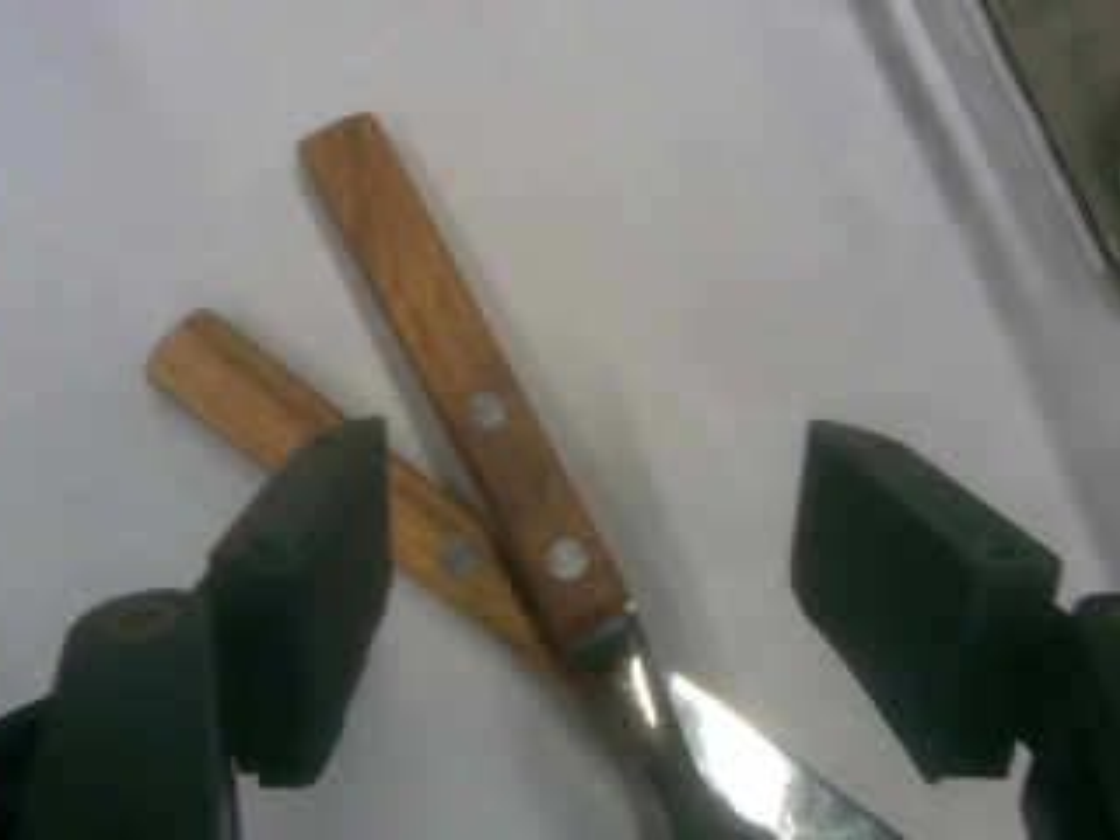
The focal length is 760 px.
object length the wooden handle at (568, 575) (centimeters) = 9.8
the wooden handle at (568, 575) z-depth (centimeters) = 11.8
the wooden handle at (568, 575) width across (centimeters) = 1.4
